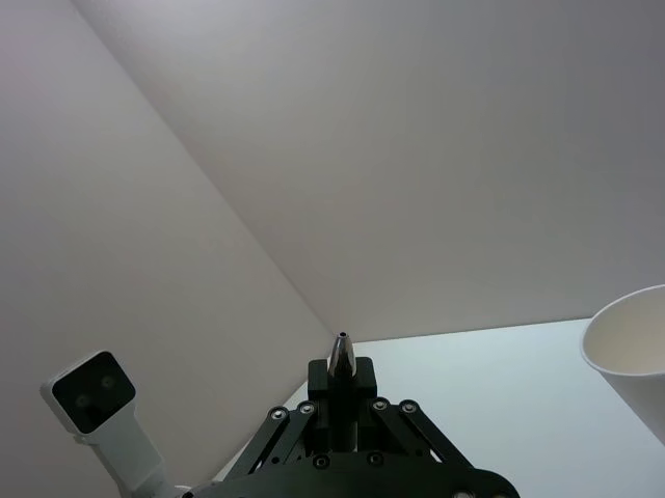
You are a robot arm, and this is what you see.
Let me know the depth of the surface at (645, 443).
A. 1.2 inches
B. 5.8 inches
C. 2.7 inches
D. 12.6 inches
D
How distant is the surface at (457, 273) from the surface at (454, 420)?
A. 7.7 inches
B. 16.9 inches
A
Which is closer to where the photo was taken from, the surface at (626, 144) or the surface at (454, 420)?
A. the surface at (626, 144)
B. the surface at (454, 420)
A
